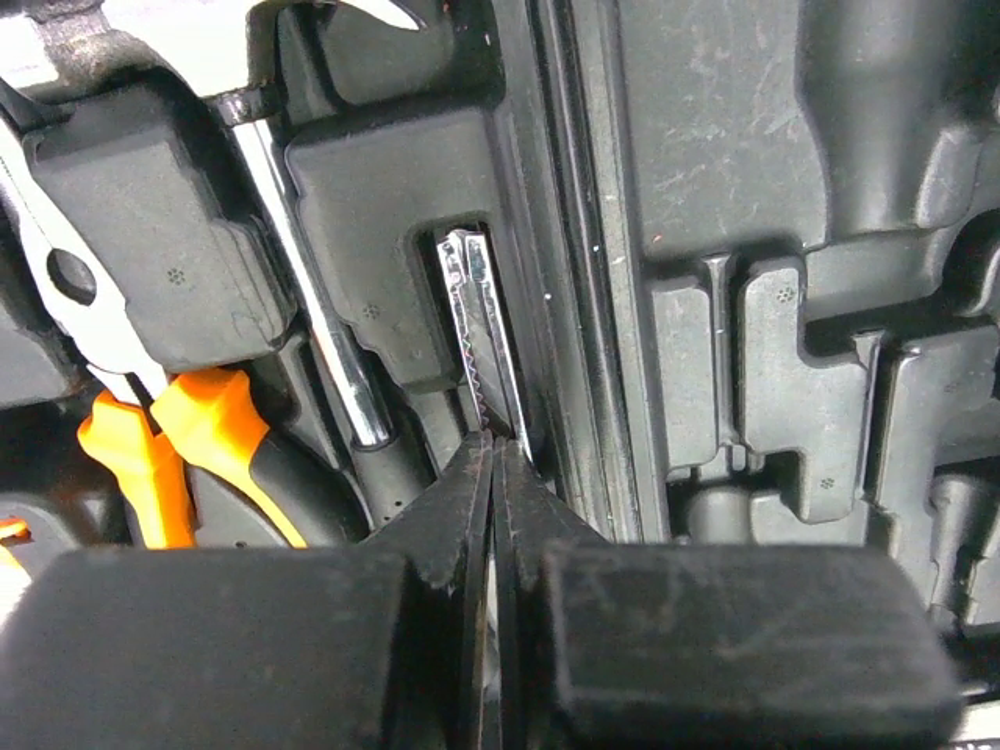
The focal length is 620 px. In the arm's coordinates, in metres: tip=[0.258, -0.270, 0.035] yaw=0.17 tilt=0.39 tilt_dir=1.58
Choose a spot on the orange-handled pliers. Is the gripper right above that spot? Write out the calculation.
Orange-handled pliers: pixel (213, 428)
Going straight down, the gripper lands at: (488, 414)
Gap right in the image ≈ -0.065 m
Gap up in the image ≈ 0.008 m (measured in the arm's xy plane; from this camera angle, the point appears below the landing spot)
Image right, in the arm's axes = (cos(yaw), sin(yaw)) = (cos(0.17), sin(0.17)) = (0.986, 0.169)
Image up, in the arm's axes = (-sin(yaw), cos(yaw)) = (-0.169, 0.986)
Move = gap right × image right + gap up × image up = -0.065 × (0.986, 0.169) + 0.008 × (-0.169, 0.986) = (-0.065, -0.003) m
Target = tip + move = (0.258, -0.270) + (-0.065, -0.003) = (0.193, -0.273) m
Length of the move = √((-0.065)² + (-0.003)²) = 0.065 m
Lined up (within 0.02 m)? 0.065 ≥ 0.02, so no
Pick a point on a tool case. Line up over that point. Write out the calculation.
Tool case: pixel (727, 207)
Going straight down, the gripper lands at: (488, 414)
Gap right in the image ≈ 0.050 m
Gap up in the image ≈ 0.056 m
Image right, in the arm's axes = (cos(yaw), sin(yaw)) = (cos(0.17), sin(0.17)) = (0.986, 0.169)
Image up, in the arm's axes = (-sin(yaw), cos(yaw)) = (-0.169, 0.986)
Move = gap right × image right + gap up × image up = 0.050 × (0.986, 0.169) + 0.056 × (-0.169, 0.986) = (0.040, 0.064) m
Target = tip + move = (0.258, -0.270) + (0.040, 0.064) = (0.298, -0.206) m
Length of the move = √(0.040² + 0.064²) = 0.075 m
Lined up already (within 0.02 m)? 0.075 ≥ 0.02, so no
